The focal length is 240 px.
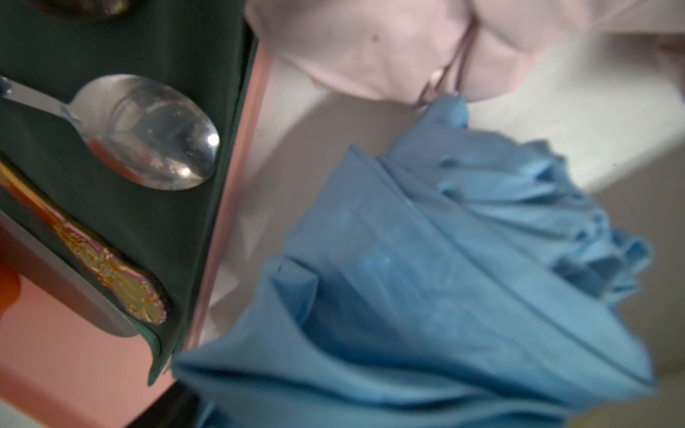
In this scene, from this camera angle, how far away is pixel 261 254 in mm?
108

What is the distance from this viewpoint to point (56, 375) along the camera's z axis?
16.7cm

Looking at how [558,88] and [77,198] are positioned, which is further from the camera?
[77,198]

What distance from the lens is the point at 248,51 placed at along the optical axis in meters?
0.076

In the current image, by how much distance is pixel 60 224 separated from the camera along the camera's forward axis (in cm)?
11.4

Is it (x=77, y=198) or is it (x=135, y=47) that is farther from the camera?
(x=77, y=198)

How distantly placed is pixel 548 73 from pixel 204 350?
120 millimetres

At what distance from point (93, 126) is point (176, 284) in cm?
6.9

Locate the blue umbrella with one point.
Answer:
[427, 277]

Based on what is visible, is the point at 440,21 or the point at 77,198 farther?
the point at 77,198

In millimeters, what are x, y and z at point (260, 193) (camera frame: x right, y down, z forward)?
(-32, -6, 99)

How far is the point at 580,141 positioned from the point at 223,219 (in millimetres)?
125

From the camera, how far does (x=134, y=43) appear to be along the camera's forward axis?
0.279 ft

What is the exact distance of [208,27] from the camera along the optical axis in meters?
0.079

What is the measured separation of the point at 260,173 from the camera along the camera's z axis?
0.318 feet

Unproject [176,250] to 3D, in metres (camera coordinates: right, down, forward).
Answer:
(-0.072, 0.017, 0.107)

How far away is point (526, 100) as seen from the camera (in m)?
0.073

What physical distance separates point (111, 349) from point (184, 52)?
170 mm
